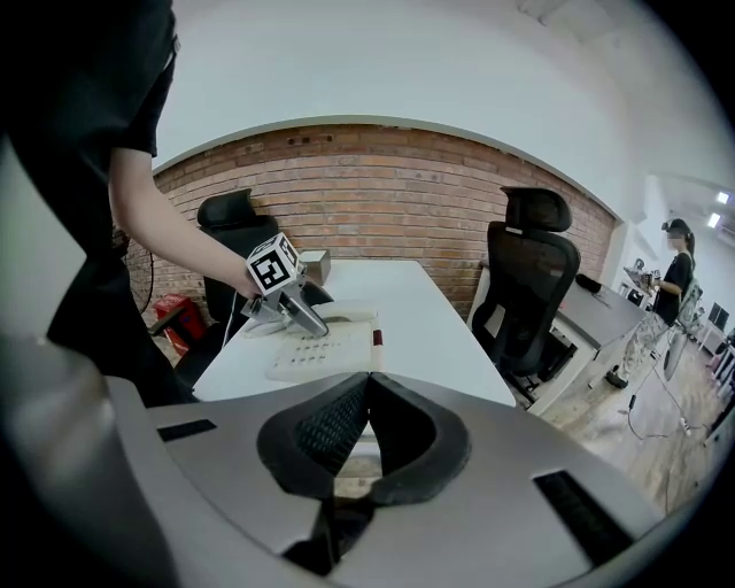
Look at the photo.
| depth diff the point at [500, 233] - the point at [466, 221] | -0.223 metres |
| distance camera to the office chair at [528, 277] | 0.560 metres |
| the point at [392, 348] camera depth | 0.376 metres |
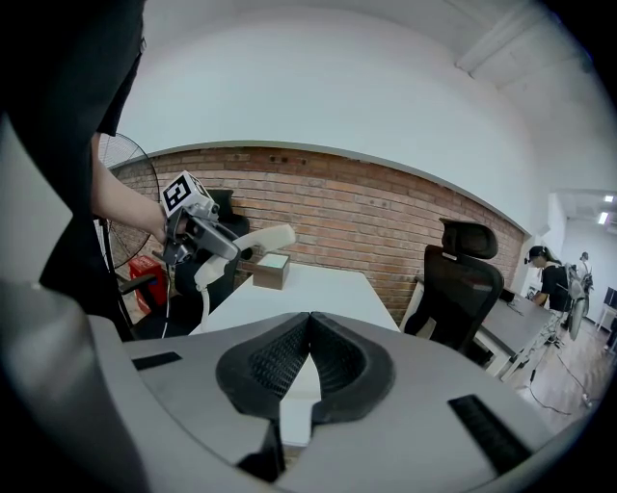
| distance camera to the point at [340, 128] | 0.669 metres |
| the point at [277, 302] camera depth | 0.503 metres |
